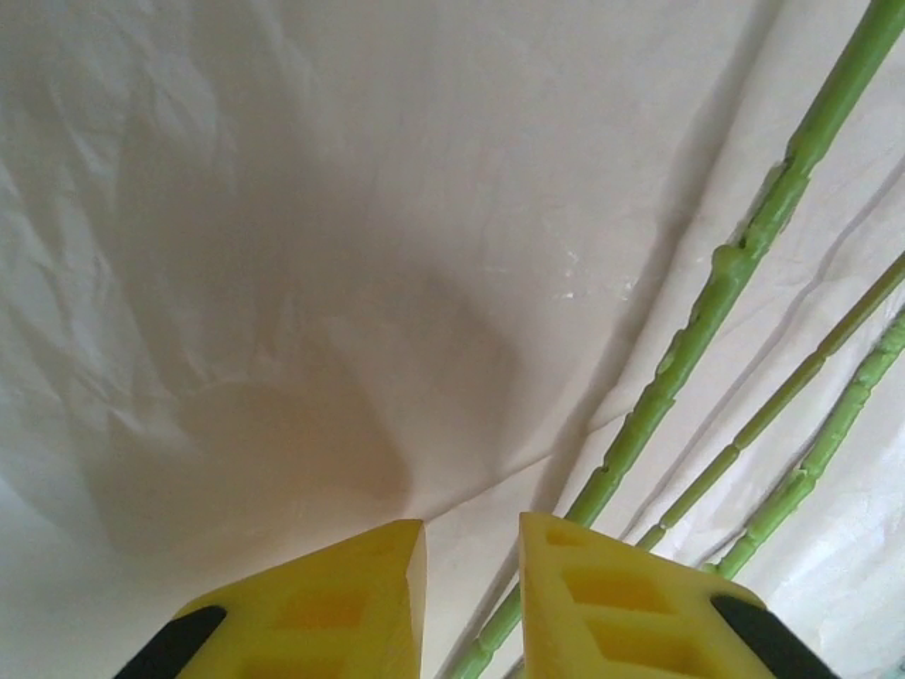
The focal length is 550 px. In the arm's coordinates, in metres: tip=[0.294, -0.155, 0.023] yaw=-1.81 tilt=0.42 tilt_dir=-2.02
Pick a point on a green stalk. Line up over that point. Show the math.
Green stalk: at (781, 403)
Going straight down, the gripper lands at: (444, 499)
Gap right in the picture: about 0.085 m
Gap up in the picture: about -0.003 m
Picture right, in the arm's axes = (cos(yaw), sin(yaw)) = (cos(-1.81), sin(-1.81)) = (-0.237, -0.972)
Picture up, in the arm's axes = (-sin(yaw), cos(yaw)) = (0.972, -0.237)
Move = gap right * picture right + gap up * picture up = 0.085 * (-0.237, -0.972) + (-0.003) * (0.972, -0.237) = (-0.023, -0.082) m
New position = tip + move = (0.294, -0.155) + (-0.023, -0.082) = (0.271, -0.237) m
Distance to move = sqrt((-0.023)^2 + (-0.082)^2) = 0.085 m
Lined up to begin with (within 0.02 m)? 0.085 >= 0.02, so no
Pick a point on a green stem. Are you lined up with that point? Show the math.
Green stem: at (799, 481)
Going straight down, the gripper lands at: (444, 499)
Gap right in the picture: about 0.106 m
Gap up in the picture: about -0.037 m, after correcting for the viewing angle (in raw pixels, the point is above the landing spot)
Picture right, in the arm's axes = (cos(yaw), sin(yaw)) = (cos(-1.81), sin(-1.81)) = (-0.237, -0.972)
Picture up, in the arm's axes = (-sin(yaw), cos(yaw)) = (0.972, -0.237)
Move = gap right * picture right + gap up * picture up = 0.106 * (-0.237, -0.972) + (-0.037) * (0.972, -0.237) = (-0.061, -0.094) m
New position = tip + move = (0.294, -0.155) + (-0.061, -0.094) = (0.233, -0.249) m
Distance to move = sqrt((-0.061)^2 + (-0.094)^2) = 0.112 m
Lined up (within 0.02 m)? 0.112 >= 0.02, so no
